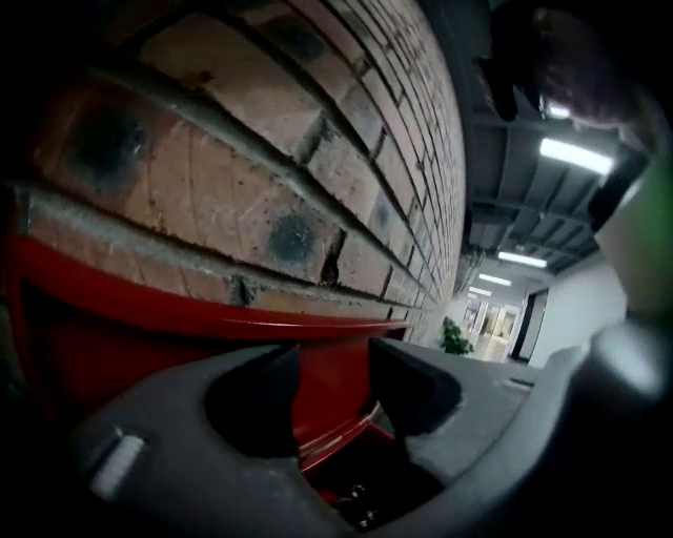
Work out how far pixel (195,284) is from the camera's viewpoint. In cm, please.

6.1 centimeters.

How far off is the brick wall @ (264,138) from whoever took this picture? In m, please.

0.067 meters.

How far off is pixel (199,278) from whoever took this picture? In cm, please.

6.2 centimeters.

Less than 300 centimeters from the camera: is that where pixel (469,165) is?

Yes.

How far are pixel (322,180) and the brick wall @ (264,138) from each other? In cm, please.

4.6 centimeters.

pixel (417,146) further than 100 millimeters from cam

Yes.

